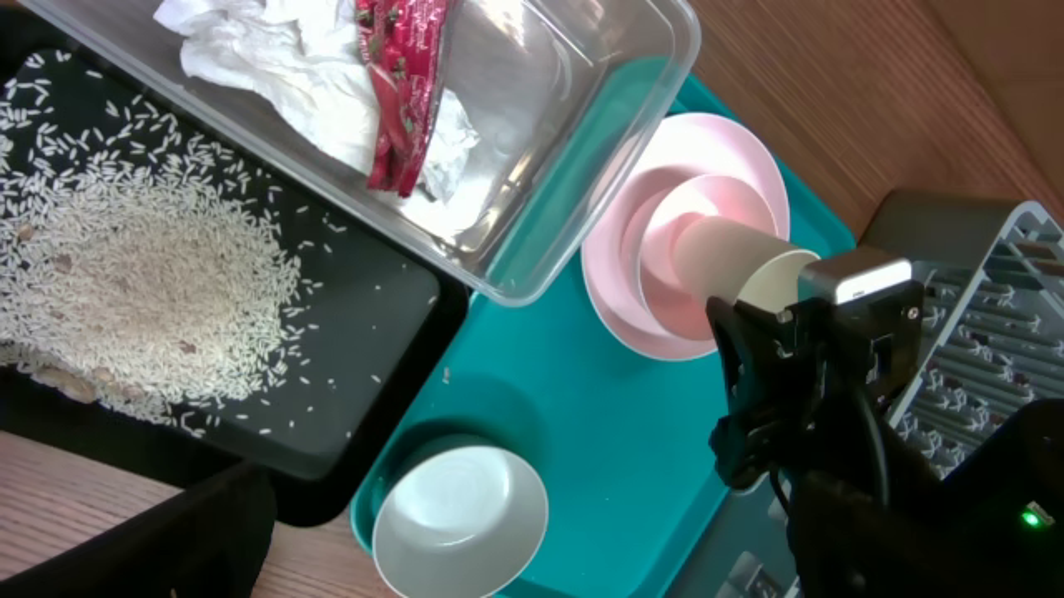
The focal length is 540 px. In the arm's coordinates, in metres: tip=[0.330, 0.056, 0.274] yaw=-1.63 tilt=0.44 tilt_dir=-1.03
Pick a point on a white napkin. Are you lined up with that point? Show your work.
White napkin: pixel (271, 49)
Where the gripper would land: (376, 266)
Error right in the image ≈ -0.049 m
Error up in the image ≈ 0.121 m
Image right, in the arm's axes = (cos(yaw), sin(yaw)) = (cos(-1.63), sin(-1.63)) = (-0.059, -0.998)
Image up, in the arm's axes = (-sin(yaw), cos(yaw)) = (0.998, -0.059)
Move = error right × image right + error up × image up = -0.049 × (-0.059, -0.998) + 0.121 × (0.998, -0.059) = (0.124, 0.042) m
Goal = tip + move = (0.330, 0.056) + (0.124, 0.042) = (0.454, 0.098) m
Distance to move = √(0.124² + 0.042²) = 0.131 m
Lined up (within 0.02 m)? 0.131 ≥ 0.02, so no
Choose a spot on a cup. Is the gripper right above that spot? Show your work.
Cup: pixel (459, 529)
Where the gripper would land: (376, 266)
Error right in the image ≈ 0.050 m
Error up in the image ≈ -0.204 m
Image right, in the arm's axes = (cos(yaw), sin(yaw)) = (cos(-1.63), sin(-1.63)) = (-0.059, -0.998)
Image up, in the arm's axes = (-sin(yaw), cos(yaw)) = (0.998, -0.059)
Move = error right × image right + error up × image up = 0.050 × (-0.059, -0.998) + (-0.204) × (0.998, -0.059) = (-0.207, -0.038) m
Goal = tip + move = (0.330, 0.056) + (-0.207, -0.038) = (0.123, 0.018) m
Distance to move = √((-0.207)² + (-0.038)²) = 0.210 m
Lined up (within 0.02 m)? 0.210 ≥ 0.02, so no
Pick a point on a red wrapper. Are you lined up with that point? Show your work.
Red wrapper: pixel (401, 24)
Where the gripper would land: (376, 266)
Error right in the image ≈ 0.015 m
Error up in the image ≈ 0.136 m
Image right, in the arm's axes = (cos(yaw), sin(yaw)) = (cos(-1.63), sin(-1.63)) = (-0.059, -0.998)
Image up, in the arm's axes = (-sin(yaw), cos(yaw)) = (0.998, -0.059)
Move = error right × image right + error up × image up = 0.015 × (-0.059, -0.998) + 0.136 × (0.998, -0.059) = (0.135, -0.023) m
Goal = tip + move = (0.330, 0.056) + (0.135, -0.023) = (0.465, 0.033) m
Distance to move = √(0.135² + (-0.023)²) = 0.137 m
Lined up (within 0.02 m)? 0.137 ≥ 0.02, so no
